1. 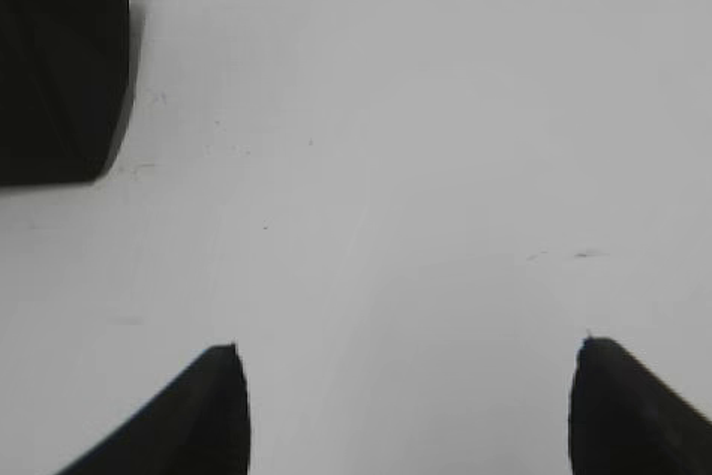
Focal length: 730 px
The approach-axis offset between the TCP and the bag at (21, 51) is 24 centimeters.
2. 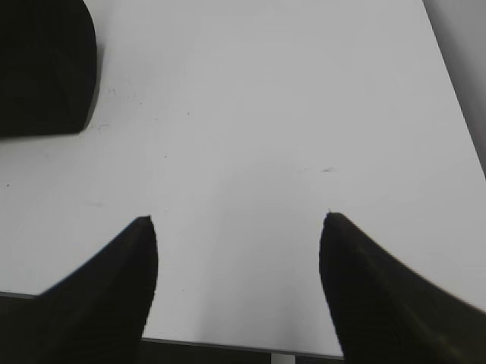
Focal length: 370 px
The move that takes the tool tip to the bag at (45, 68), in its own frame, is 17 centimeters left, 2 centimeters up and 24 centimeters forward.
